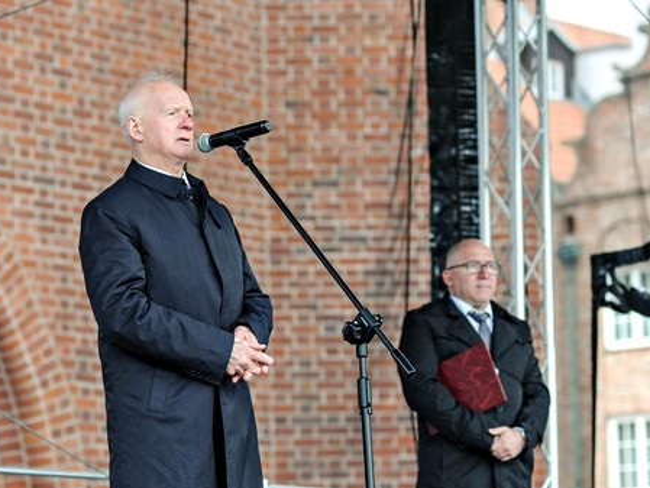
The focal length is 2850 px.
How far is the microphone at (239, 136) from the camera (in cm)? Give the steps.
Edges: (197, 146), (272, 128)
Actual span parallel to the image plane ≈ 18.9 cm
Apparent span = √((272 − 197)² + (146 − 128)²) = 77 px
Distance from the camera = focal length × actual span / apparent span = 2850 × 18.9 / 77 = 699.5 cm
